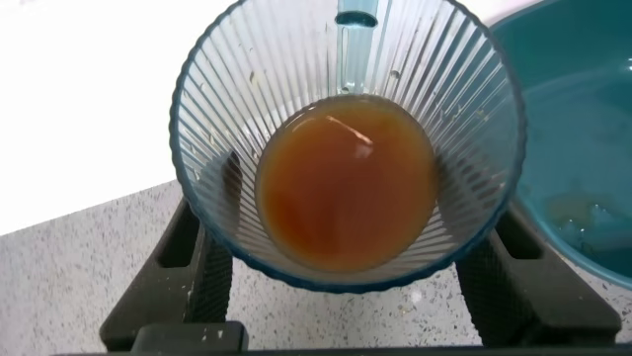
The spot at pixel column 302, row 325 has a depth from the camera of 28 centimeters.
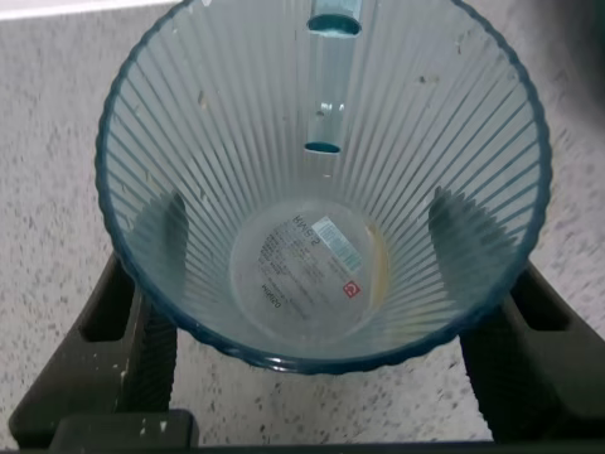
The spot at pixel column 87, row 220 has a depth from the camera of 28 centimeters.
